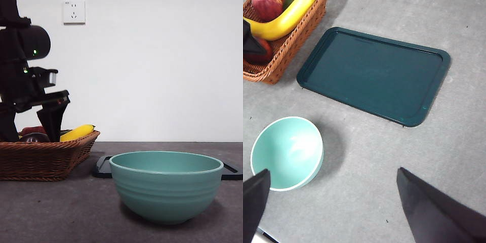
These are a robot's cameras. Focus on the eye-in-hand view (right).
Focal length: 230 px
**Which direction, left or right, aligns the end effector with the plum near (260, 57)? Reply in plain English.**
In the photo, the plum near (260, 57) is found to the left of the gripper.

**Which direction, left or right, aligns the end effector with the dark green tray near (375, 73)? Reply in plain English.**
In the photo, the dark green tray near (375, 73) is found to the right of the gripper.

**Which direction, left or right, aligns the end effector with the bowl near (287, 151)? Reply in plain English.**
In the photo, the bowl near (287, 151) is found to the left of the gripper.

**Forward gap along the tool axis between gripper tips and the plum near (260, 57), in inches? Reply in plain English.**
The approach depth from the fingertips to the plum near (260, 57) is about 16.0 inches.

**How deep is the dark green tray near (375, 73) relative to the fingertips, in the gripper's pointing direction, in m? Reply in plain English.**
The fingertips would draw level with the dark green tray near (375, 73) after a forward move of 0.337 metres.

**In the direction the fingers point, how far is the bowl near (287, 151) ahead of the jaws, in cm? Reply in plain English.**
The forward offset of the bowl near (287, 151) from the gripper's fingertips along the tool axis is 25.7 centimetres.

